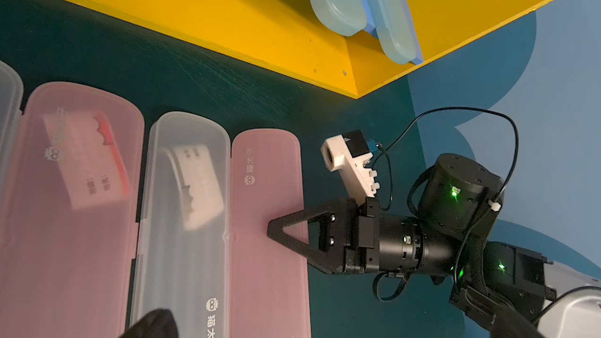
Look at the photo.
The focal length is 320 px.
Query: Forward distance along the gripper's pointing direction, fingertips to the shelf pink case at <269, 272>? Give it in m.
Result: 0.165
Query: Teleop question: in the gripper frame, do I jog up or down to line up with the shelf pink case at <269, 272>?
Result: down
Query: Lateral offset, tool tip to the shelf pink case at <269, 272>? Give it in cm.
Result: left by 6.5
